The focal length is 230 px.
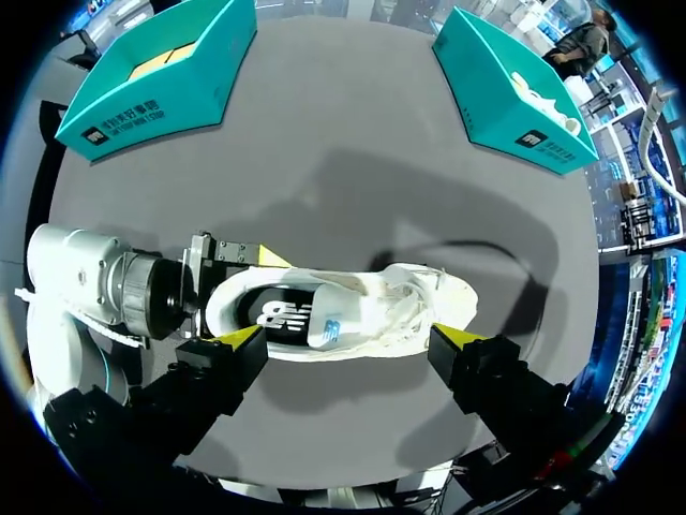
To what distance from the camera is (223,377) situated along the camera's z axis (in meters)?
0.065

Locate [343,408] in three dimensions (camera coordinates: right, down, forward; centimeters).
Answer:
(-0.6, 21.6, 25.1)

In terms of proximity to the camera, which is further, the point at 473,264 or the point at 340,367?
the point at 473,264

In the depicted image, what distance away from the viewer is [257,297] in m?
0.215

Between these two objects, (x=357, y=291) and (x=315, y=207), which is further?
(x=315, y=207)

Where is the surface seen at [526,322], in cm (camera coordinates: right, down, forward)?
(33.3, 14.0, 31.0)

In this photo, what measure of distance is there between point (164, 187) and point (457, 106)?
51.5cm

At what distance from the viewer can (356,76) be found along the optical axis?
309 mm

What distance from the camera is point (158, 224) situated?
0.240 m

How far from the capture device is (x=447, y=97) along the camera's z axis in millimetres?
333

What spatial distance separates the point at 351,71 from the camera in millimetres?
309

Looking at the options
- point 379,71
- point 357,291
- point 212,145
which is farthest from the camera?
point 379,71

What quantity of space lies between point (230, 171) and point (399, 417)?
1.385 ft

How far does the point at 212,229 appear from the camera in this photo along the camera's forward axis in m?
0.254

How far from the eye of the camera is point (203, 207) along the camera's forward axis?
0.254m

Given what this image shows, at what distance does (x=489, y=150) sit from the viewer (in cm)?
33.2

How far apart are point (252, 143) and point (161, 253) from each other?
7.95 inches

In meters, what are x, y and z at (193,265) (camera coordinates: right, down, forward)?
(-0.146, 0.017, 0.179)

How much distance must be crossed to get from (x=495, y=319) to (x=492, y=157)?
0.284m

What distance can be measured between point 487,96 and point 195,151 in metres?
0.455

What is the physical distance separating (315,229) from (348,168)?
0.301ft

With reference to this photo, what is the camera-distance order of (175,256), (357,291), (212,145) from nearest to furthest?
1. (357,291)
2. (175,256)
3. (212,145)

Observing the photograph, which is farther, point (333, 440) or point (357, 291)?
point (333, 440)
